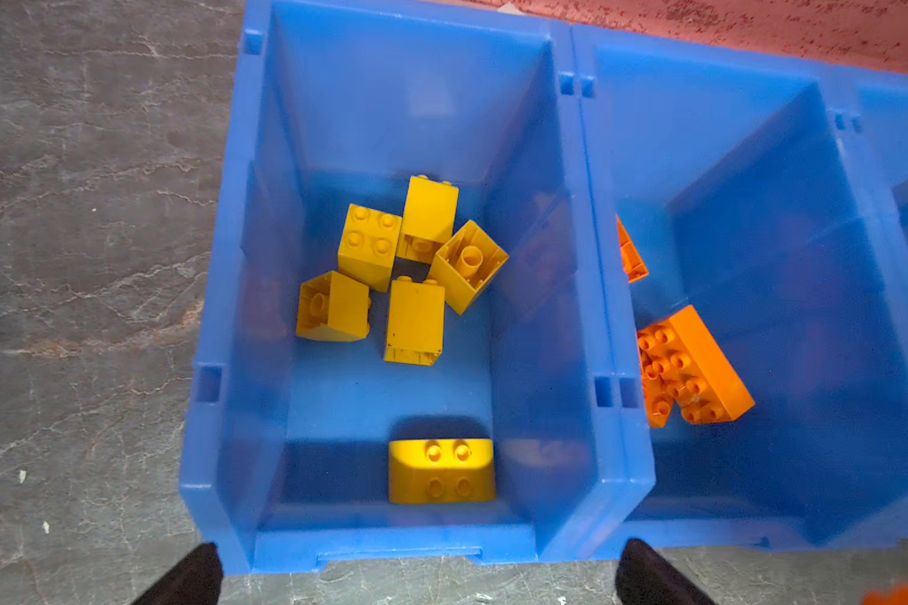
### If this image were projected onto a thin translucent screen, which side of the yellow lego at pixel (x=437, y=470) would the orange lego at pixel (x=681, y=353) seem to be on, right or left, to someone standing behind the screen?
left

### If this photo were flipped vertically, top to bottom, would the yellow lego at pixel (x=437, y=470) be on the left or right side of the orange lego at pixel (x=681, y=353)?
left

